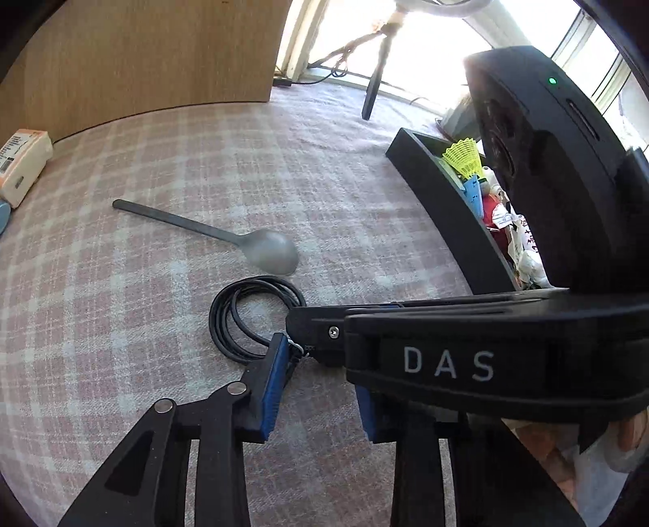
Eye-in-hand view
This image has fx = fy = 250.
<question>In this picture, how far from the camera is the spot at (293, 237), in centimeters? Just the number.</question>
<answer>18.3</answer>
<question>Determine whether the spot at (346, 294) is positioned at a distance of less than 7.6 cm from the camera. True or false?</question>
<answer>False.</answer>
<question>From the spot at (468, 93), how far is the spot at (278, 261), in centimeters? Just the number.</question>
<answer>51.8</answer>
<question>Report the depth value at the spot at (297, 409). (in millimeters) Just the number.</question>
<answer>128</answer>
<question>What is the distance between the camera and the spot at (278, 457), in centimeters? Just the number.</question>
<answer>11.1</answer>
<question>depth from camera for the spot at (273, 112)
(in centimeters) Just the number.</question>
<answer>26.8</answer>
